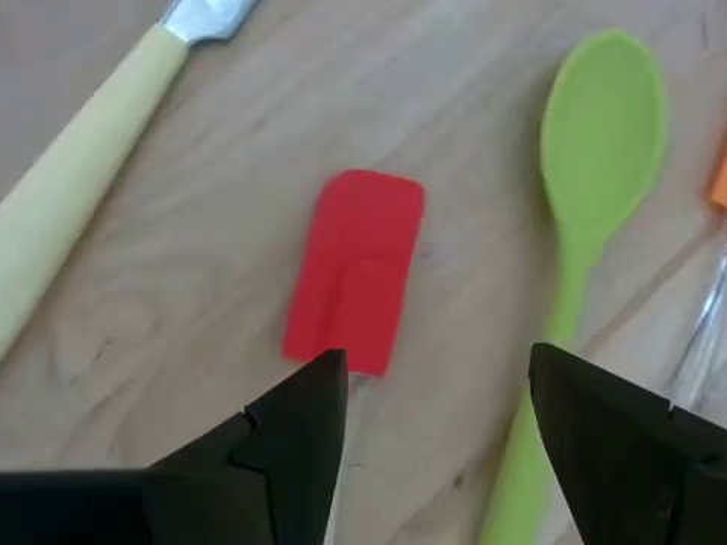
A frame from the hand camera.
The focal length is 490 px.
**Report the depth value at the green spoon-spatula at [580, 197]. Roughly is fine.**
Maybe 15 cm.

**What's the range from the camera to the cream-handled knife at [46, 242]? Roughly is fine.**
12 cm from the camera.

**the point at [608, 84] or the point at [105, 112] nearer to camera**
The nearer one is the point at [105, 112].

**Please tell me the depth of the point at [703, 211] as seen from the camera. Roughly is fine.**
The point at [703, 211] sits about 17 cm away.

**Going by depth from the camera, is the point at [383, 64] the nearer one relative to the point at [315, 371]?**
nope

**how far apart the green spoon-spatula at [580, 197] and the cream-handled knife at [46, 242]
Roughly is fine.**
Around 15 cm.

**Check: the point at [171, 114] nearer than 20 cm to camera?**
yep

**Can you tell how far the point at [230, 285] is from the camera? Roughly is fine.**
14 cm.

